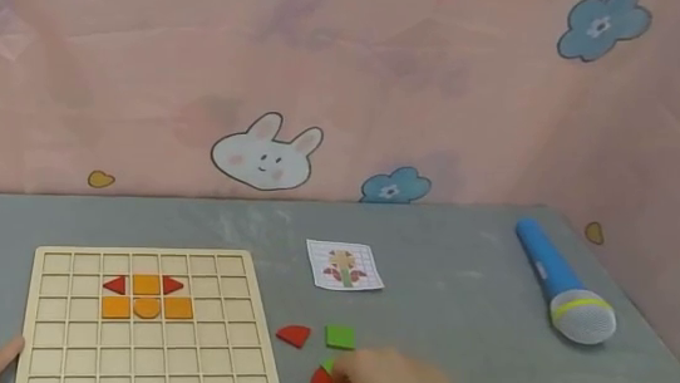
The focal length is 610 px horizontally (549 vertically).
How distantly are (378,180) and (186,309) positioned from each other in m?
0.308

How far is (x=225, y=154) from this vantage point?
0.676 meters

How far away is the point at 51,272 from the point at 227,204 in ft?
0.748

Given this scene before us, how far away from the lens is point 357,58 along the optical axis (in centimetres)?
63.4

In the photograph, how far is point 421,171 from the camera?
771 millimetres

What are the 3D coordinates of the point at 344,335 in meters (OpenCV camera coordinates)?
(0.002, 0.151, 0.599)

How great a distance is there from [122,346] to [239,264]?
0.160m

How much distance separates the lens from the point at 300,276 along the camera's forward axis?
2.109 ft

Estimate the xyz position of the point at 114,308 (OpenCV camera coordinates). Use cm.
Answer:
(-20.8, 12.4, 54.1)

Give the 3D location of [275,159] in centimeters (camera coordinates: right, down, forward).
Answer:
(-7.3, -4.1, 70.0)

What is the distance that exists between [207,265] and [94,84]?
0.770 feet

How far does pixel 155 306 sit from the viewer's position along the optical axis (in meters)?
0.556

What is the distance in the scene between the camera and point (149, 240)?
2.028ft

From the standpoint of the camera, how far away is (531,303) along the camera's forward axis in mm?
704

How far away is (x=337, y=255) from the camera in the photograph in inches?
26.95

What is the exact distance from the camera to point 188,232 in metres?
0.643
